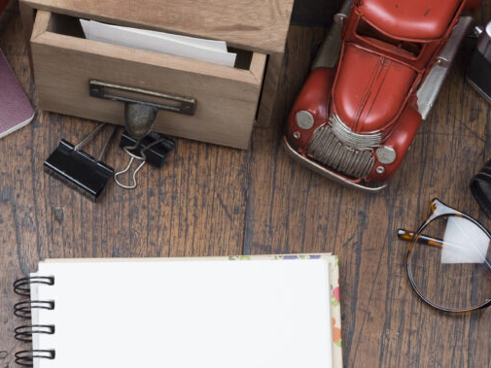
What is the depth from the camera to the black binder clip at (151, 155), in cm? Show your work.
Opposite edges: (119, 145), (175, 145)
Real size across the line of sight: about 2.9 cm
Apparent size = 175 - 119 = 56 px
Focal length: about 1690 px
Distance = focal length * real size / apparent size = 1690 * 2.9 / 56 = 87.5 cm
